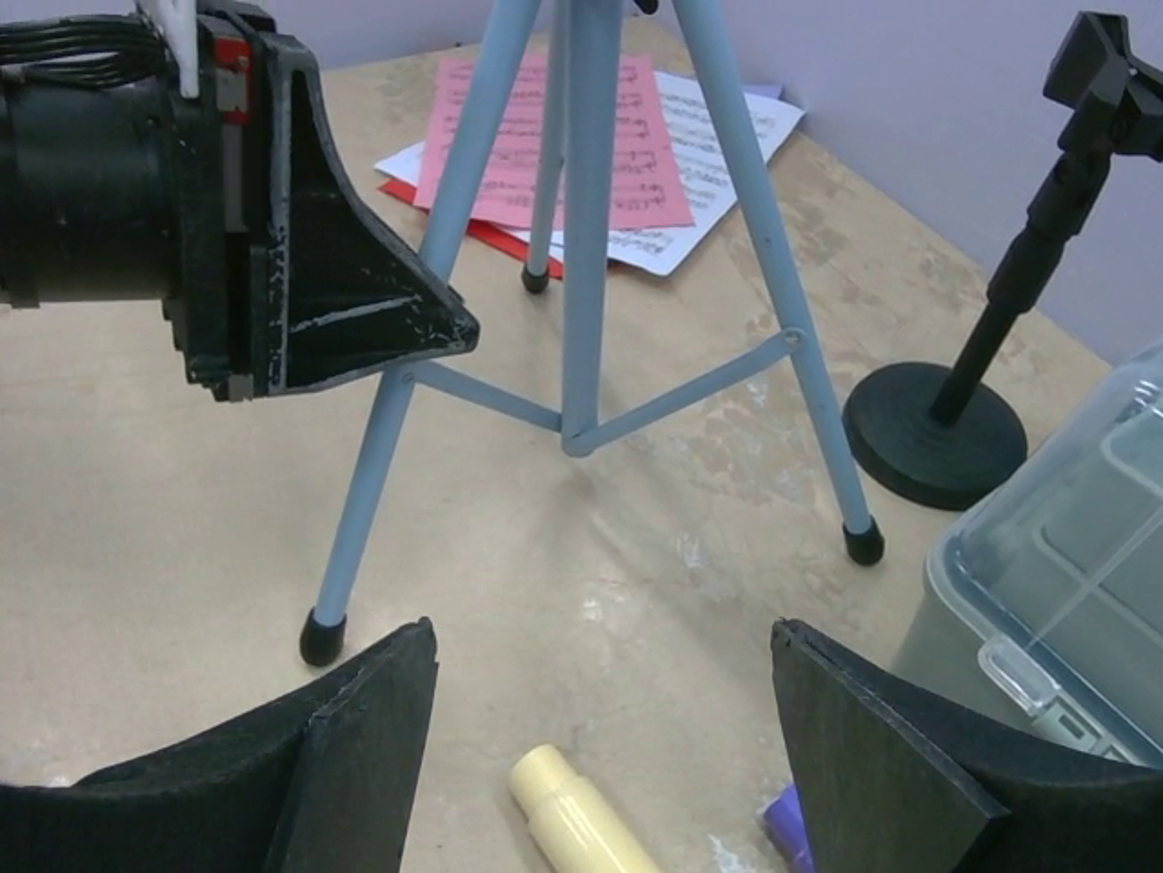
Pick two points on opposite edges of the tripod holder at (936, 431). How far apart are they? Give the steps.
Real span ≈ 23.3 cm
Opposite edges: (898, 494), (1153, 68)
Span in pixels = √((1153 - 898)² + (494 - 68)²) = 496 px
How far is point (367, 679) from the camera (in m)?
0.105
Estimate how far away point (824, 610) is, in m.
0.403
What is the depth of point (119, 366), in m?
0.484
